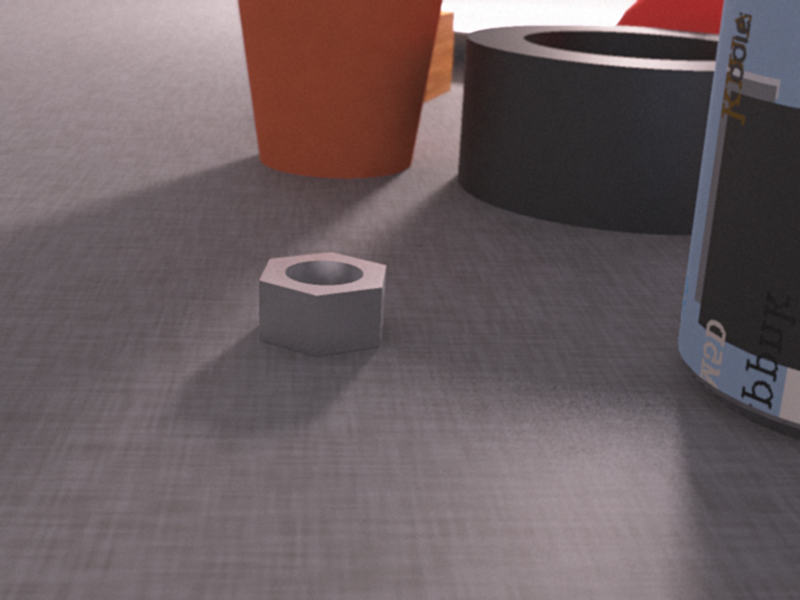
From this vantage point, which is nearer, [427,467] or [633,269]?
[427,467]

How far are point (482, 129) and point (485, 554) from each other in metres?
0.210

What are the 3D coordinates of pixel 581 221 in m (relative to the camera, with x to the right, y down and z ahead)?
(0.054, -0.023, 0.336)

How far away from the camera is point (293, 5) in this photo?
35.6 cm

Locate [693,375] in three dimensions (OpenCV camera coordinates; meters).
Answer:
(0.058, 0.015, 0.224)

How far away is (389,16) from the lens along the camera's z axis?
359mm

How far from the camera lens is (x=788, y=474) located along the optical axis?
19.4 cm

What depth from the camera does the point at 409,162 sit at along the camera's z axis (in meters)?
0.397

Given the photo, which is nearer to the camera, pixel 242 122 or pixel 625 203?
pixel 625 203

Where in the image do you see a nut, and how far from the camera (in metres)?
[322,307], 0.230 metres

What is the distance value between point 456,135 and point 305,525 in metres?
0.306

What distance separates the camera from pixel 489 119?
1.150 ft

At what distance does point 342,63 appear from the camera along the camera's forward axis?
362 mm

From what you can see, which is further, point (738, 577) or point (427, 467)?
point (427, 467)

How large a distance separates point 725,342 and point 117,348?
12.1 cm

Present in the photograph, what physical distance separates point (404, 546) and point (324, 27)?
227 millimetres

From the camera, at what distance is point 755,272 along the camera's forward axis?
20.3cm

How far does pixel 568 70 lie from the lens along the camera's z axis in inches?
12.78
